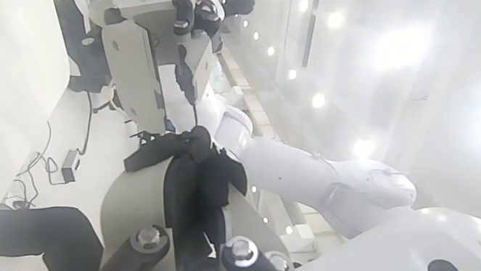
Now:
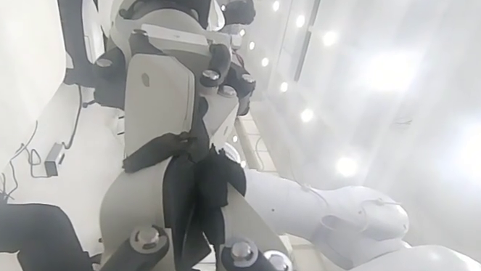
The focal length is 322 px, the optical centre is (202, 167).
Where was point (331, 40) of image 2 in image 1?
[337, 21]
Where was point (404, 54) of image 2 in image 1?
[413, 28]
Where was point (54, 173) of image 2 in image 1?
[71, 179]
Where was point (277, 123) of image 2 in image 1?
[288, 112]
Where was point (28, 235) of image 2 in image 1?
[49, 237]
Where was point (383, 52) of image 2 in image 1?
[391, 28]
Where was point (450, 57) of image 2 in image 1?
[462, 26]
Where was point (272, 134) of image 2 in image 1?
[284, 122]
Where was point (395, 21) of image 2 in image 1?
out of view
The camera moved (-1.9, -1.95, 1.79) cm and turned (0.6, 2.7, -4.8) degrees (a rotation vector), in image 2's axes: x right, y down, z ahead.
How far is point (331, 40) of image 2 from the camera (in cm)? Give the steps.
Same point in image 1: (337, 21)
Lens distortion: small
With the camera's turn undone = (337, 21) rotated by (-0.6, -2.7, 4.8) degrees = (330, 39)
Parallax in x = 330 - 331 = -1 px, too small to triangulate
Depth: about 564.5 cm
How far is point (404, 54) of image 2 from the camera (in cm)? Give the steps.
Same point in image 1: (413, 28)
Lens distortion: small
With the camera's turn undone = (413, 28) rotated by (-0.6, -2.7, 4.8) degrees = (401, 53)
Parallax in x = 401 - 404 = -3 px, too small to triangulate
Depth: about 447.7 cm
